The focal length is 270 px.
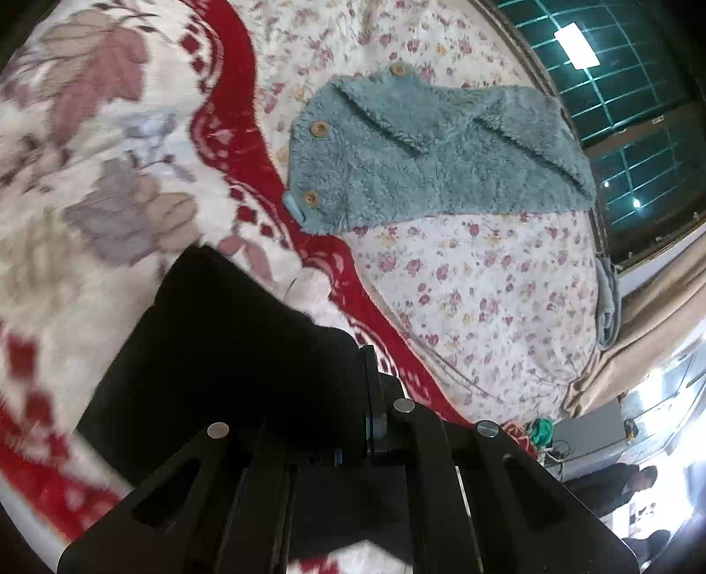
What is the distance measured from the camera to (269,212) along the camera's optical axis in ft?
1.082

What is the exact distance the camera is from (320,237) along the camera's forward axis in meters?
0.410

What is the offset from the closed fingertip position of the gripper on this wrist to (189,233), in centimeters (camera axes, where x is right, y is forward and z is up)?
(-14.4, 8.2, 8.5)

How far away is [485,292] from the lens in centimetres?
52.8

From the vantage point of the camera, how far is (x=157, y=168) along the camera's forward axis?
21.0 cm

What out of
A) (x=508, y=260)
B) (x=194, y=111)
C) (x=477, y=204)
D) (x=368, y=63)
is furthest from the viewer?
(x=508, y=260)

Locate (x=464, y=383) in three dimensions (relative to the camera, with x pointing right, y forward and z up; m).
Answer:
(0.274, 0.578, -0.225)

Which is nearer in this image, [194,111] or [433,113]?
[194,111]

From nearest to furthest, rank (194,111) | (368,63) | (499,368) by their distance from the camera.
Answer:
1. (194,111)
2. (368,63)
3. (499,368)

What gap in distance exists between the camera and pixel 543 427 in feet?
2.295

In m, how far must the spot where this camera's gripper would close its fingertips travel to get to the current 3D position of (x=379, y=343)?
0.290

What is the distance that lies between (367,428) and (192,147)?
344 millimetres

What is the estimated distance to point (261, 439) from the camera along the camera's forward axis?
0.234 ft

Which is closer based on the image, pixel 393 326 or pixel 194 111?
pixel 194 111

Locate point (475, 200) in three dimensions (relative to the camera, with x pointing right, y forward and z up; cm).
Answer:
(23.2, 44.5, 16.3)

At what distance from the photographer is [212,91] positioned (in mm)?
245

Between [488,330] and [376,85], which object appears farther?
[488,330]

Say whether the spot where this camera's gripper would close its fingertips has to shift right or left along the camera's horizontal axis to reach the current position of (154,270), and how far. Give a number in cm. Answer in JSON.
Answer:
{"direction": "left", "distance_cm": 14.8}

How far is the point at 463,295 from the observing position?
0.514 metres

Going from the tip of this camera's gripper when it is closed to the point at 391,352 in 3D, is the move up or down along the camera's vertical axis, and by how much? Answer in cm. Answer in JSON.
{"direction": "down", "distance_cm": 6.9}

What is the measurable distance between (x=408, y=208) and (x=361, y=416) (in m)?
0.379

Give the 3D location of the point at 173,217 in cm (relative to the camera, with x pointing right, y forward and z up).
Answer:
(-15.9, 20.3, 6.4)

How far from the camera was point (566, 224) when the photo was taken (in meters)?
0.475

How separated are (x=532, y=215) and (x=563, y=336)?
15.23 inches

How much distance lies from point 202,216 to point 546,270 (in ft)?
2.212

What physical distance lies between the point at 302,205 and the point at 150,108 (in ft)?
0.877

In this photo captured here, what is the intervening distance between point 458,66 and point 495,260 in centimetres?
40.4
